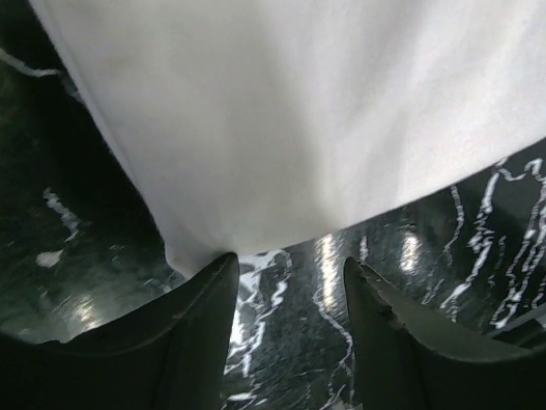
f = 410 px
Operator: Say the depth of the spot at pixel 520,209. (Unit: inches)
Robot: Somewhere near 8.7 inches.
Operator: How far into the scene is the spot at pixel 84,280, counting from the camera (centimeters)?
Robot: The camera is 13.0 centimeters from the spot at pixel 84,280.
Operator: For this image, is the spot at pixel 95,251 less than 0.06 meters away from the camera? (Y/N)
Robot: N
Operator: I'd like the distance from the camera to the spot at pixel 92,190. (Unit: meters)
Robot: Looks like 0.116 meters.
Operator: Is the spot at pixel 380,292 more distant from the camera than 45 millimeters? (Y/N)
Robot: Y
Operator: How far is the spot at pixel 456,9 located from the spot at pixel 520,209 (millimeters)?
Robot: Estimated: 155 millimeters.
